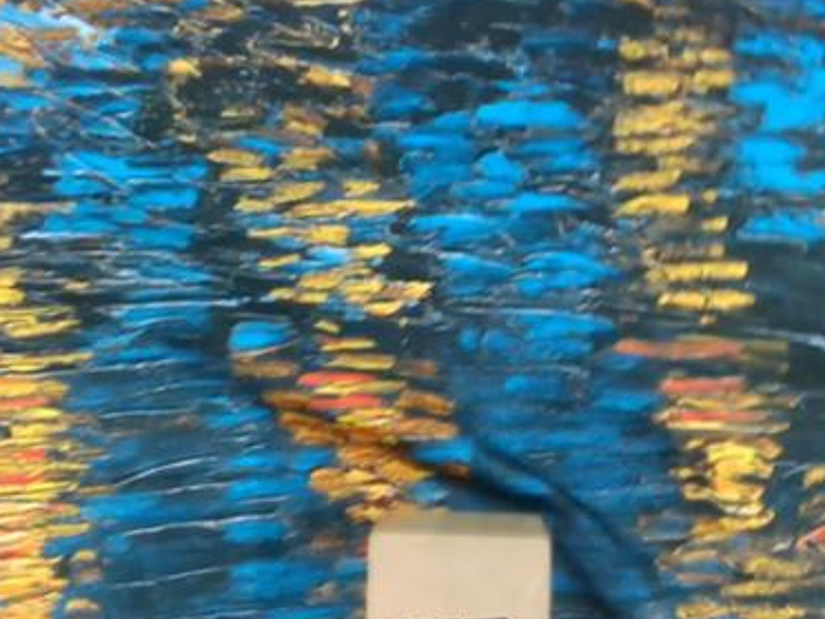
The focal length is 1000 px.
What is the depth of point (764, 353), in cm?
38.6
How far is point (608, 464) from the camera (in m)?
0.39
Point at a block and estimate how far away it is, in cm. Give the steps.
Pixel: (462, 564)
Edges: (370, 565), (551, 577)
Size in pixels = sqrt((551 - 370)^2 + (577 - 565)^2) = 181 px
Actual size: about 6.0 cm
Depth = focal length * actual size / size in pixels = 1000 * 6.0 / 181 = 33.1 cm
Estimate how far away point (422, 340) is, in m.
0.39
